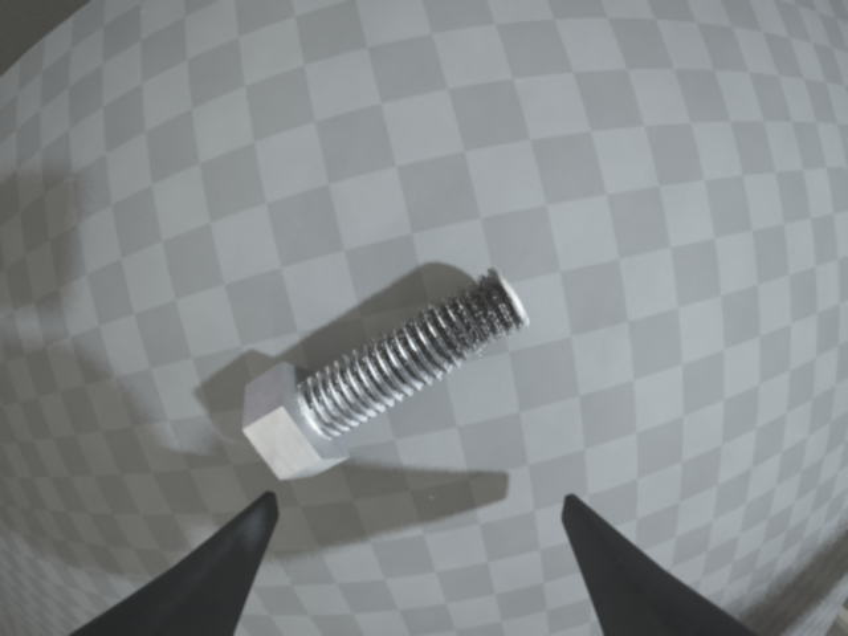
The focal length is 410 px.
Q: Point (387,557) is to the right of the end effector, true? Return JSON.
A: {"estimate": false}
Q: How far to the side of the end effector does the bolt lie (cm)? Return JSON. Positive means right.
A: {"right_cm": -1.1}
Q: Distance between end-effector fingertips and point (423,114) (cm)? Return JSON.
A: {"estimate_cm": 10.0}
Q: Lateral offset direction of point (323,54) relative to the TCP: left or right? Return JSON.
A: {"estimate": "left"}
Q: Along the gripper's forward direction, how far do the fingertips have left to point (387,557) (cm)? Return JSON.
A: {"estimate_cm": 1.5}
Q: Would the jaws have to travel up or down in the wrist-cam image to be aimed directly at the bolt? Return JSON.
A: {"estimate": "up"}
